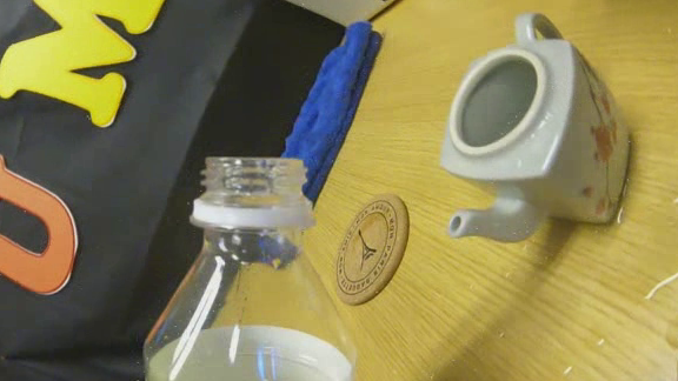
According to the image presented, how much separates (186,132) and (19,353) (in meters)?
0.697

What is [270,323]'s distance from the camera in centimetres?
8.8

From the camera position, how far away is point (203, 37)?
21.25 inches

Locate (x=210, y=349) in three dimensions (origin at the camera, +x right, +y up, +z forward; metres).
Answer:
(-0.031, -0.045, 0.082)

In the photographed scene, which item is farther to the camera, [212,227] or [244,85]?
[244,85]

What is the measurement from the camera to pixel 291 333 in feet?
0.293

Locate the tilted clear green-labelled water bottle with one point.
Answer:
(248, 367)

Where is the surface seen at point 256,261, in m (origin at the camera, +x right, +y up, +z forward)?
(-0.021, -0.021, 0.094)

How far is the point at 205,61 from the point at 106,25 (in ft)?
0.643

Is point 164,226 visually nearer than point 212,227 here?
No

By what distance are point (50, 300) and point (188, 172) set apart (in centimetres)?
43.8

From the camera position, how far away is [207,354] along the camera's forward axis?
0.266 ft

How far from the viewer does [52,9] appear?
0.453m

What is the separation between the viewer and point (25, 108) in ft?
1.606

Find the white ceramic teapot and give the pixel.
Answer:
(534, 126)

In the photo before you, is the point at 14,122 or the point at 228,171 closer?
the point at 228,171

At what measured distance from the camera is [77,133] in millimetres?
527

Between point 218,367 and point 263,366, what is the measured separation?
1.1 centimetres

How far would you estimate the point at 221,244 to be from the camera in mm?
94
